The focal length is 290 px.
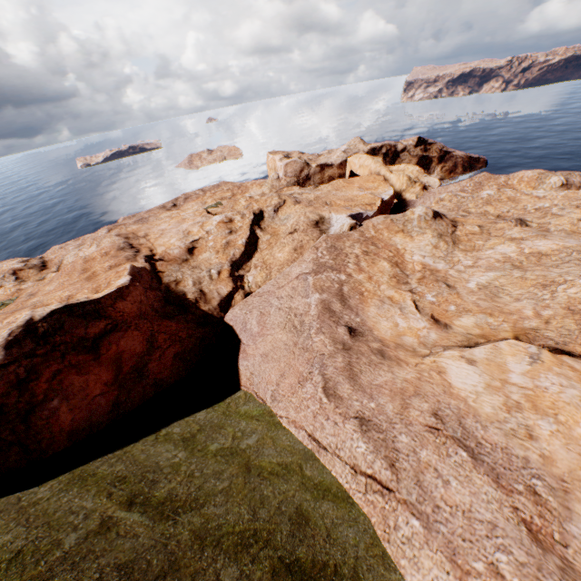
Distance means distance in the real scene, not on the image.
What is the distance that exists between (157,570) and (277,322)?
16.7 meters

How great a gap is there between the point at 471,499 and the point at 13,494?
17.7 m

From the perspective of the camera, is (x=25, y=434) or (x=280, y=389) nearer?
(x=25, y=434)

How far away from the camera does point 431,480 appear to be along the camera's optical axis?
1212 cm

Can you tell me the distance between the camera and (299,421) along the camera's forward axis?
1636 cm

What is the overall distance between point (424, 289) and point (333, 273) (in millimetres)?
7581

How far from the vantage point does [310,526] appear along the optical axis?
38.0 ft

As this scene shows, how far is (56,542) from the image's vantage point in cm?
939

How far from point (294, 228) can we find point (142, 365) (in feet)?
73.9

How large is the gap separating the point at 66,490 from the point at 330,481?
10943mm

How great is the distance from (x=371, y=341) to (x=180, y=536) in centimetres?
1437

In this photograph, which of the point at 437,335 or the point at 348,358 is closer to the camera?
the point at 348,358

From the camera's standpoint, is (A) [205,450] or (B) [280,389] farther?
(B) [280,389]

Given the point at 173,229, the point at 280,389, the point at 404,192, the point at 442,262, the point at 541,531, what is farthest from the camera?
the point at 404,192

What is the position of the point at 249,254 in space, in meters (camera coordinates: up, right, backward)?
(4.42, -5.09, -35.78)

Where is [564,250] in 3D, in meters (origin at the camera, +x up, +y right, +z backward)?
(3.32, 22.51, -23.89)

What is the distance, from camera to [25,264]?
3547 centimetres

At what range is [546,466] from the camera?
12.0 meters

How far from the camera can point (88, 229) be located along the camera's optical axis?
78188 millimetres

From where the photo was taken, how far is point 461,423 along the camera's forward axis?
1381cm

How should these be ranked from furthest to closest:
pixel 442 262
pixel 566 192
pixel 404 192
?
pixel 404 192 → pixel 566 192 → pixel 442 262

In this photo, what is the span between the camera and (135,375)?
1938cm

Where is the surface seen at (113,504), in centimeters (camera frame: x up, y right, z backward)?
(-814, -675, -1105)
